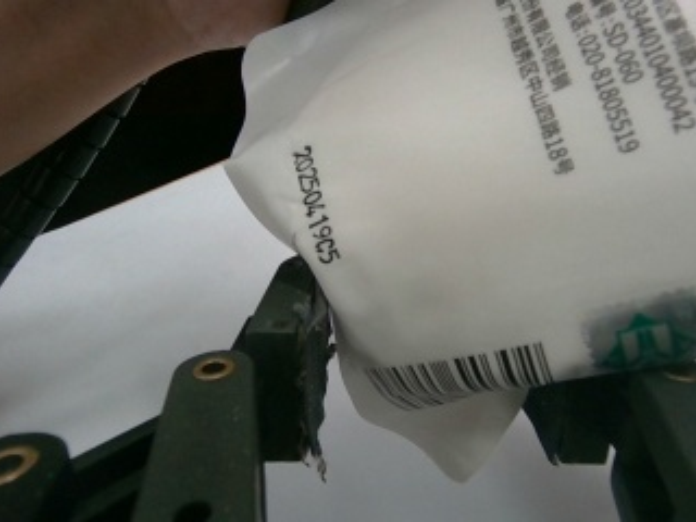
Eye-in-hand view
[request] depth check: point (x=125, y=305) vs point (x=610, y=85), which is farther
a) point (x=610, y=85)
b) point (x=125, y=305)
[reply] b) point (x=125, y=305)
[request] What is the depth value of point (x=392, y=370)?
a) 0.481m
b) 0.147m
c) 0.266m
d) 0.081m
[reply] d) 0.081m
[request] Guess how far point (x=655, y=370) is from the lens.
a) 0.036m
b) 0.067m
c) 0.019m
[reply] b) 0.067m
